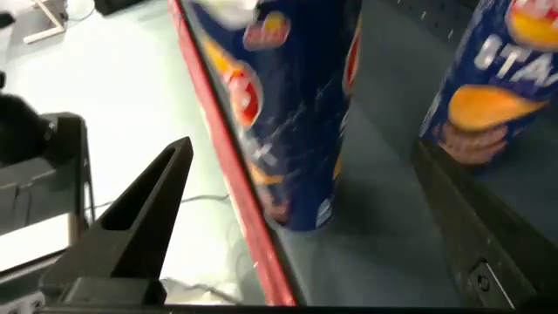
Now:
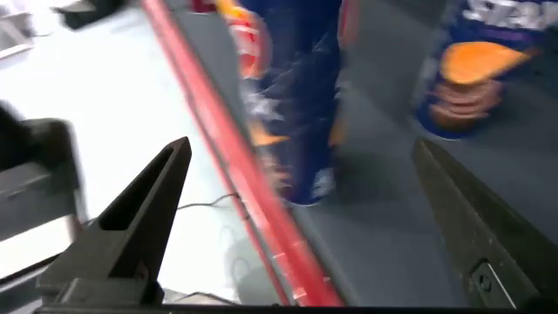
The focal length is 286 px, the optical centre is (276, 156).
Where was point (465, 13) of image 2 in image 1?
[477, 60]
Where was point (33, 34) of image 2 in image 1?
[70, 17]
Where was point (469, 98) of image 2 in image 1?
[476, 142]
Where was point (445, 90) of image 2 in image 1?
[453, 131]
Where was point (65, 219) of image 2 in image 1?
[69, 215]
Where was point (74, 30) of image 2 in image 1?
[105, 16]
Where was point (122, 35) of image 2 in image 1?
[149, 23]
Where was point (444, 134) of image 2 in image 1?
hidden
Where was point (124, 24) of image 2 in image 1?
[152, 13]
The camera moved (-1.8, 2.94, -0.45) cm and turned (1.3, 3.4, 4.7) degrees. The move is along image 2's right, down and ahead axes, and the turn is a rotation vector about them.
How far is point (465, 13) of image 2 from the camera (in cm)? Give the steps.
Match in image 1: (477, 60)
Lens distortion: small
Corrected for the turn = (477, 60) rotated by (-1.3, -3.4, -4.7) degrees = (443, 56)
Disparity in y = 56 - 13 = 43 px
Pixels from centre = 56 - 156 = -100 px
Depth = (focal length * move down - pixels from centre * move ahead) / disparity = (286 * 2.94 - (-100) * (-0.45)) / 43 = (840.84 - 45) / 43 = 795.84 / 43 = 18.5 cm
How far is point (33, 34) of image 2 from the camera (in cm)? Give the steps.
Match in image 1: (70, 17)
Lens distortion: small
Corrected for the turn = (70, 17) rotated by (-1.3, -3.4, -4.7) degrees = (34, 37)
Disparity in y = 37 - 34 = 3 px, too small to triangulate
Depth by eye ~ 226.6 cm
